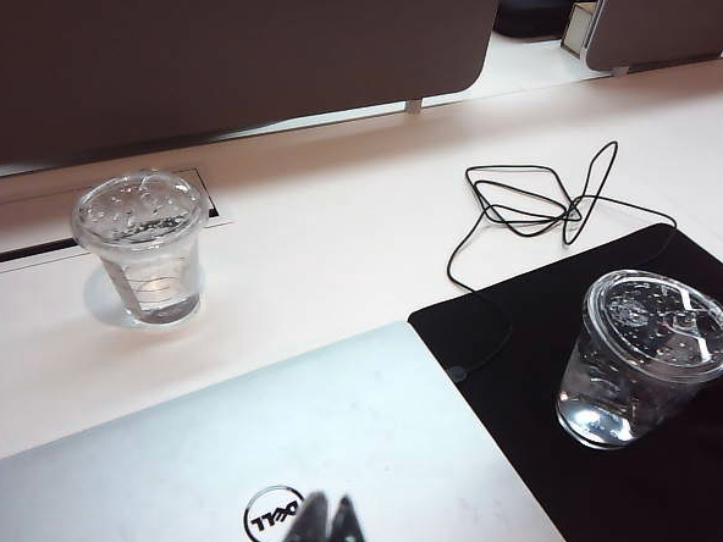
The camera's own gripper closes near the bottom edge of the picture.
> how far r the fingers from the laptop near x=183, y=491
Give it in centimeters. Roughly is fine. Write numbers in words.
thirty-one centimetres
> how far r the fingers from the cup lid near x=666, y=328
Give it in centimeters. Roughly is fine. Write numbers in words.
thirty-three centimetres
